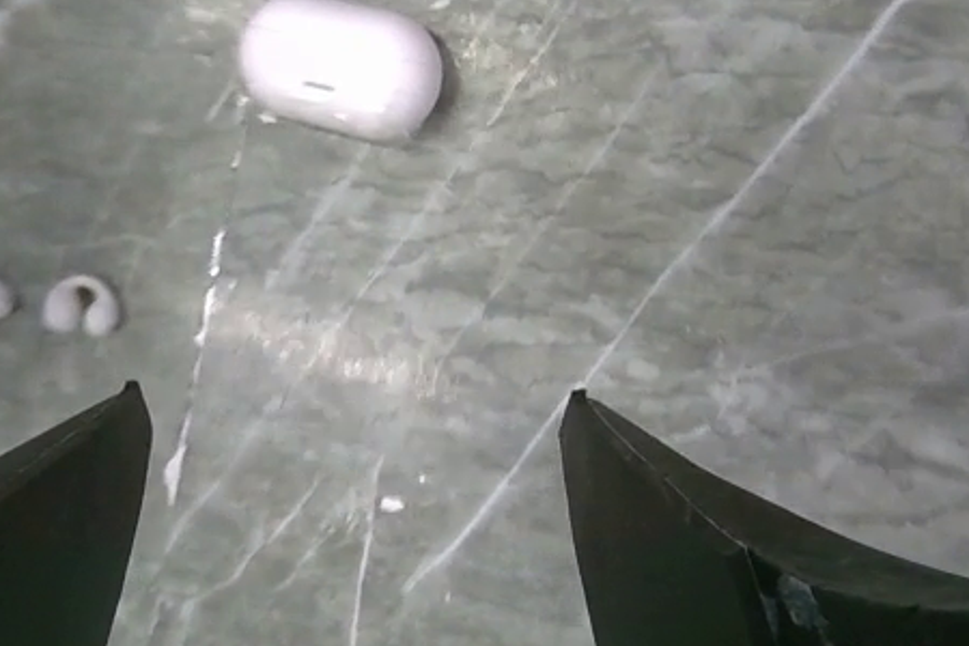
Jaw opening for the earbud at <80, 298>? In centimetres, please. Around 2.9 cm.
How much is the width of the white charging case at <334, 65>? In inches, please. Around 1.5 in.
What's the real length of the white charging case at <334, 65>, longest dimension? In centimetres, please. Around 6.6 cm.
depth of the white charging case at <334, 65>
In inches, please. Around 10.2 in.
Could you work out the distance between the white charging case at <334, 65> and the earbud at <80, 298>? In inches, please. Around 5.4 in.
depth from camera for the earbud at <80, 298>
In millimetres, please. Around 323 mm.
